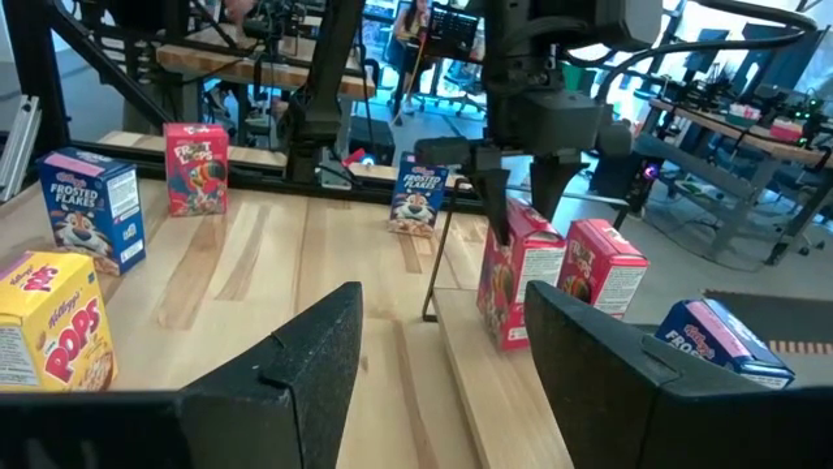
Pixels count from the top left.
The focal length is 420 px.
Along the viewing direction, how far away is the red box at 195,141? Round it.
Roughly 55 cm from the viewpoint.
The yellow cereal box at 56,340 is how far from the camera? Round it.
28 cm, roughly.
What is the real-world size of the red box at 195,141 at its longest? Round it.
Around 13 cm, longest side.
